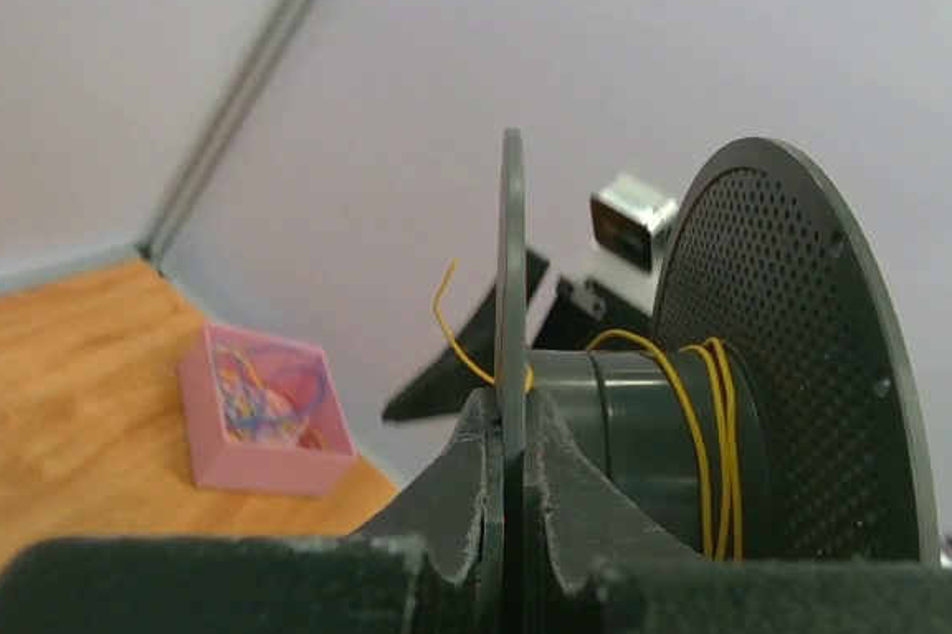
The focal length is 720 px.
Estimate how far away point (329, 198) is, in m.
0.891
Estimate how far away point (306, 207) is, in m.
0.901
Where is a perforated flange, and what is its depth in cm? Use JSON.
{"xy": [772, 286], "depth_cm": 15.8}
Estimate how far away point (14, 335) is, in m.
0.697
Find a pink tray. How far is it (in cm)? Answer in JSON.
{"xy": [232, 466], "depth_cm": 70.5}
